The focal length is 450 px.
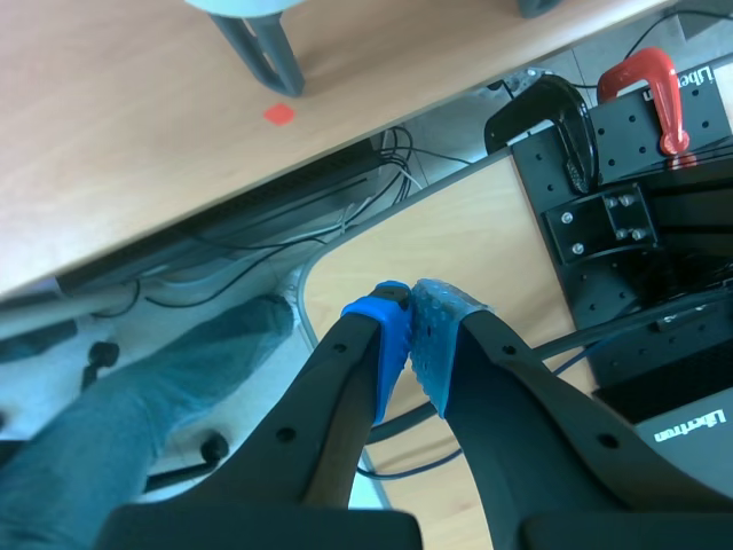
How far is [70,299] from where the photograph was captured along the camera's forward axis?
0.752 metres

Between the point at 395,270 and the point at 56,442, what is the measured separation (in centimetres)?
57.3

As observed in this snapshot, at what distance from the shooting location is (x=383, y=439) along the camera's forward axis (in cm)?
43.1

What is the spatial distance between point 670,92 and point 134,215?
0.507 m

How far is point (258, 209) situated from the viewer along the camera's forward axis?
0.599 metres

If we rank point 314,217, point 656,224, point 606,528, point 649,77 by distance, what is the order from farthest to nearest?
1. point 314,217
2. point 649,77
3. point 656,224
4. point 606,528

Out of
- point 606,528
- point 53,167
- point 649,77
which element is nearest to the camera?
point 606,528

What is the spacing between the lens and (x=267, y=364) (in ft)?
3.876

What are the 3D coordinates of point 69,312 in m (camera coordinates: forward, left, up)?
(0.765, 0.516, -0.048)

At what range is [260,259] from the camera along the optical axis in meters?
1.140

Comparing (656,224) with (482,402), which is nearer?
(482,402)

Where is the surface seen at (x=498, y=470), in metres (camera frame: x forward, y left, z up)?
(0.089, -0.026, -0.037)

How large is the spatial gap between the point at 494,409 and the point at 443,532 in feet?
1.475

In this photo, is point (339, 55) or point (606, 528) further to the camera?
point (339, 55)

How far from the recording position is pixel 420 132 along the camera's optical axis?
102.4 cm

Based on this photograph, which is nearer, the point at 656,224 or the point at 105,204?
the point at 656,224

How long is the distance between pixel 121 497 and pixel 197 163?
0.537 metres

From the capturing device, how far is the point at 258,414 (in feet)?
3.942

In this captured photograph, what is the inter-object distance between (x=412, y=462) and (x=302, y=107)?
0.367 metres

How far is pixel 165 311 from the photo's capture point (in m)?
1.159

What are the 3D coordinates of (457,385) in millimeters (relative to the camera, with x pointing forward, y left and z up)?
(107, -21, -24)

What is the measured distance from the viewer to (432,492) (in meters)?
0.461

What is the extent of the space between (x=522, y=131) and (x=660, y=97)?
123mm
